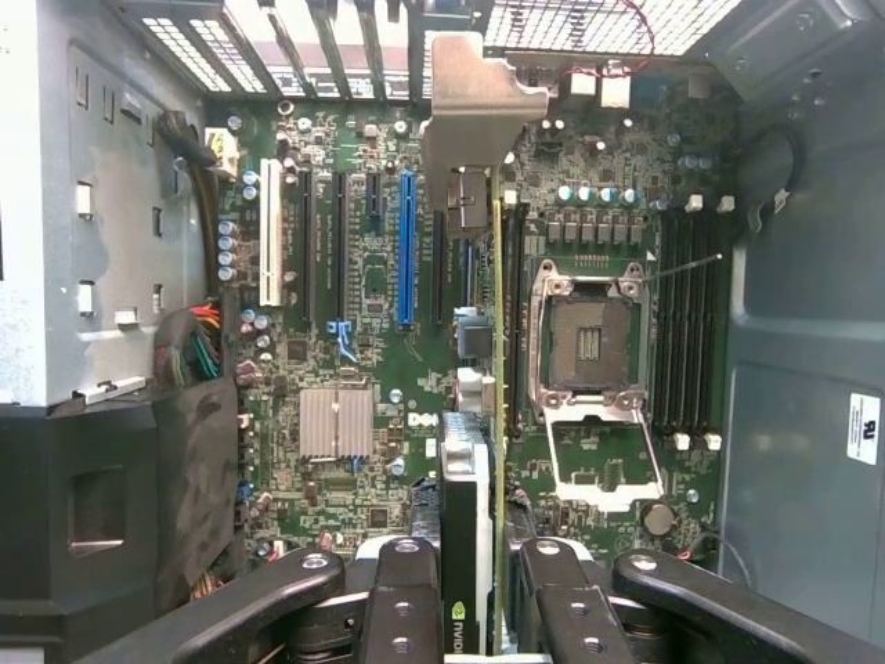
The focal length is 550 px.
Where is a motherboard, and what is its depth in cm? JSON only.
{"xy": [367, 307], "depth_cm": 33.7}
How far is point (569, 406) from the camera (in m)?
0.340
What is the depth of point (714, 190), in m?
0.340
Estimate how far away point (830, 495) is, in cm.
26.0
